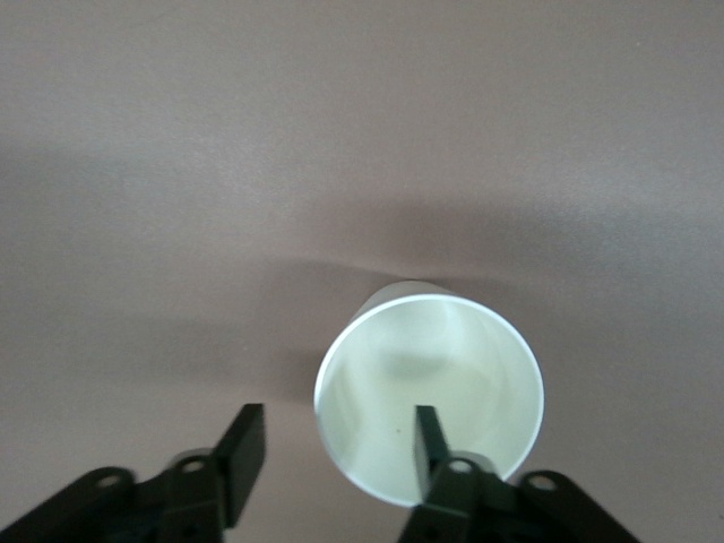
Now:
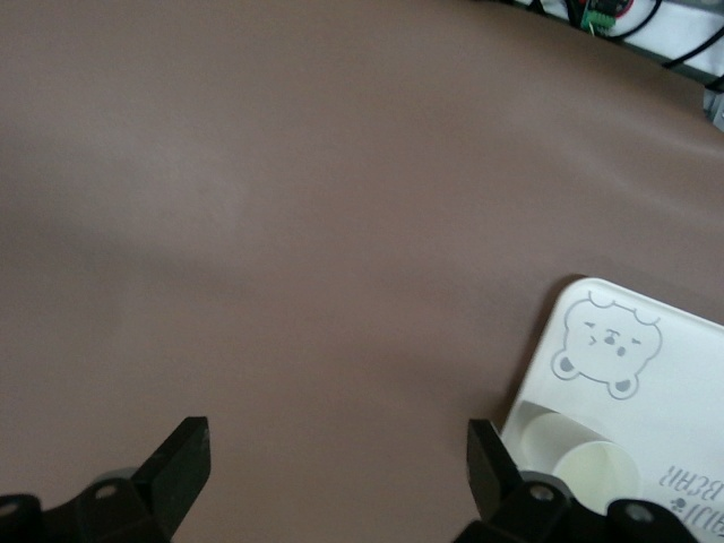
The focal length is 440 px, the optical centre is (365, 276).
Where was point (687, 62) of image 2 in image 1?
out of view
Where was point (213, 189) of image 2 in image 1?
[363, 102]
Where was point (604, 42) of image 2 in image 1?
out of view
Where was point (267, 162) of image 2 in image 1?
[458, 29]
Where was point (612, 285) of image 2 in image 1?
out of view
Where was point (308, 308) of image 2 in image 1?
[565, 292]
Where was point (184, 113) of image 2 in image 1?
out of view
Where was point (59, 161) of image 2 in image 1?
[74, 104]
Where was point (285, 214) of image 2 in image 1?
[505, 125]
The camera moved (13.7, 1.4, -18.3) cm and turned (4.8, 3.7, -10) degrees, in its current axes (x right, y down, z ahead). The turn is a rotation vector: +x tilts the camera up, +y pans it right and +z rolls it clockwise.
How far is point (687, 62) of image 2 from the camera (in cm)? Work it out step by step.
In image 1: out of view, so can't triangulate
Estimated depth ≈ 40.4 cm
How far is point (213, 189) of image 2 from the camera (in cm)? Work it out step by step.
In image 1: (363, 102)
Lens distortion: small
Corrected for the turn = (363, 102) rotated by (-4.8, -3.7, 10) degrees = (361, 143)
Disparity in x = 361 − 213 = 148 px
Pixels from centre = 361 − 365 = -4 px
Depth = (focal length × move right − pixels from centre × move ahead) / disparity = (440 × 13.7 − (-4) × (-18.3)) / 148 = (6028 − 73.2) / 148 = 5954.8 / 148 = 40.2 cm
